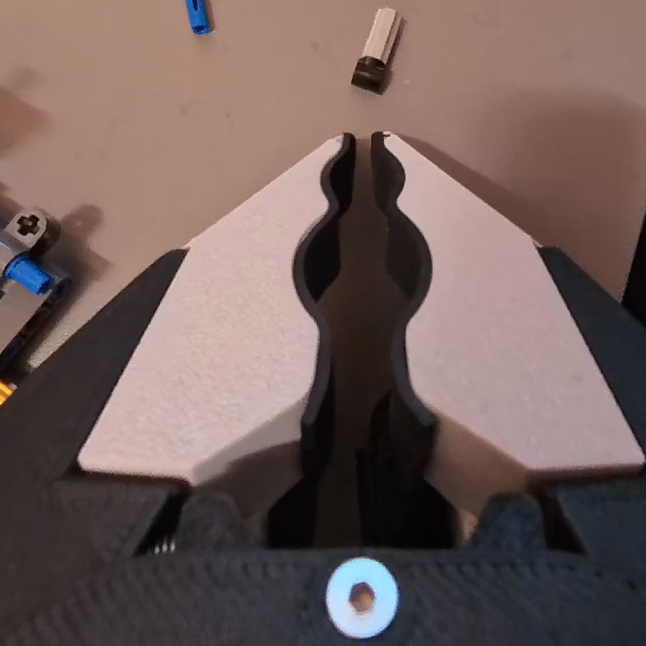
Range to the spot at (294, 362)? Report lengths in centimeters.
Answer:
7.9
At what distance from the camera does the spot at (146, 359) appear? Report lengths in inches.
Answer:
3.2
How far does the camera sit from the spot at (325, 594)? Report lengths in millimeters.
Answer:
56
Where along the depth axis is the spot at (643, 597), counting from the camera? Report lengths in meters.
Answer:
0.054
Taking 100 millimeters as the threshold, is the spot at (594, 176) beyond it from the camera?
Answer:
Yep
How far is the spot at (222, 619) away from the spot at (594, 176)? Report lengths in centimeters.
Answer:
14.5
